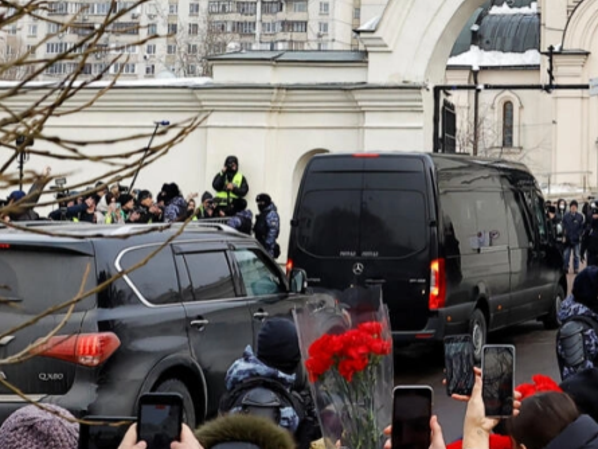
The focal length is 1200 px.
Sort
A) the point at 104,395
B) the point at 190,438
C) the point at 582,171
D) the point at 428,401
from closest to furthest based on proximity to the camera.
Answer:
1. the point at 190,438
2. the point at 428,401
3. the point at 104,395
4. the point at 582,171

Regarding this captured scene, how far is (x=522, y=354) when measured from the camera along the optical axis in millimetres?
15358

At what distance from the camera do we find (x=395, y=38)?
22.1 m

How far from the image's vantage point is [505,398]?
5.31 meters

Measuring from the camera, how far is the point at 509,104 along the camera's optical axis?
70.2 metres

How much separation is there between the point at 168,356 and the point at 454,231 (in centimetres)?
605

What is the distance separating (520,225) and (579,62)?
39.4 m

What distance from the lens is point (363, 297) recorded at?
7171mm

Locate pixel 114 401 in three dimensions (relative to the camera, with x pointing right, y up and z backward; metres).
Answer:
(-1.24, -1.19, -8.16)

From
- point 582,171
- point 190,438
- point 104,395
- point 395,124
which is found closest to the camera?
point 190,438

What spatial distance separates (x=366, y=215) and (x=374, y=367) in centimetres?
874

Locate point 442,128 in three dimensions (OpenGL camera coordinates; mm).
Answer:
(2710, 1812, -22524)

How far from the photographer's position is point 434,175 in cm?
1366

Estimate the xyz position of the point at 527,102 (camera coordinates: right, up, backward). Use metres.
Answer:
(13.29, 7.08, -69.34)

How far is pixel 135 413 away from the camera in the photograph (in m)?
8.21

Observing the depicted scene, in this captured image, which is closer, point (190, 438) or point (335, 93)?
point (190, 438)

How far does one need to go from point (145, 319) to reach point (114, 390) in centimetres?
61

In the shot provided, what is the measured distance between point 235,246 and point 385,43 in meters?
12.5

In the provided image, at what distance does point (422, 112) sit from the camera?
21997 mm

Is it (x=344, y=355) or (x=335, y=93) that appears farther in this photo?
(x=335, y=93)

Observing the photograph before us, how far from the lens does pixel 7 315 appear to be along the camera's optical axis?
8238 millimetres

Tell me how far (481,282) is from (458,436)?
444 centimetres

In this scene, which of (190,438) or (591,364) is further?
(591,364)
